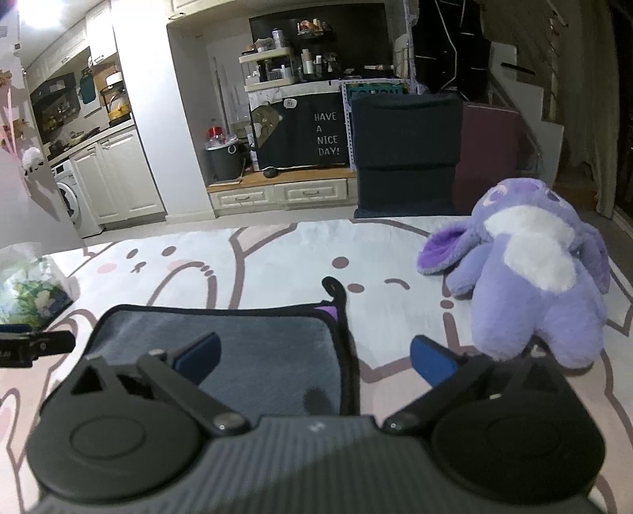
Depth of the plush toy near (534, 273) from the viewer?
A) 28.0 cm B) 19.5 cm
B
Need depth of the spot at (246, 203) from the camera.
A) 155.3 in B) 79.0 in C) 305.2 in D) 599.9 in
B
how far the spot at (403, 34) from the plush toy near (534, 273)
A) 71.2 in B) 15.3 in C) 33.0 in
A
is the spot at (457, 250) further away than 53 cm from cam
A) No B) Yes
A
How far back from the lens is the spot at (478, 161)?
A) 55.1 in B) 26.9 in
A
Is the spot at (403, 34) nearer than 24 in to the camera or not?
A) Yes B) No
B
